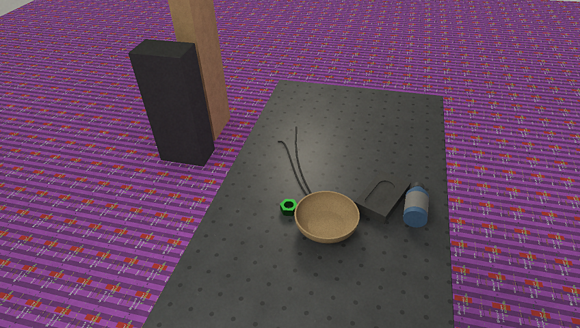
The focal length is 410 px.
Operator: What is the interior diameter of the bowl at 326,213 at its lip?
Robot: around 14.3 centimeters
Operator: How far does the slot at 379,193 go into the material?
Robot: around 0.5 centimeters
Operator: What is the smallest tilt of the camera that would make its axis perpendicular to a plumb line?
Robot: around 40 degrees
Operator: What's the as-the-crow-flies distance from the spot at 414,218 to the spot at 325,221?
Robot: around 20.5 centimeters
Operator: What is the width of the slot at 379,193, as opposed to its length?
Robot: around 4.2 centimeters
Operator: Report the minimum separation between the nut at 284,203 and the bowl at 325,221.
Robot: around 1.6 centimeters
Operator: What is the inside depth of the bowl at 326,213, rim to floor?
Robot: around 3.9 centimeters
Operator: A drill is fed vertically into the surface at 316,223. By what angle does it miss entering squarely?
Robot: around 0 degrees
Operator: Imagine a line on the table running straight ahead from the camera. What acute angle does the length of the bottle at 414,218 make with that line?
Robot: around 19 degrees
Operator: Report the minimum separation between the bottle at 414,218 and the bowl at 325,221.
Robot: around 10.5 centimeters
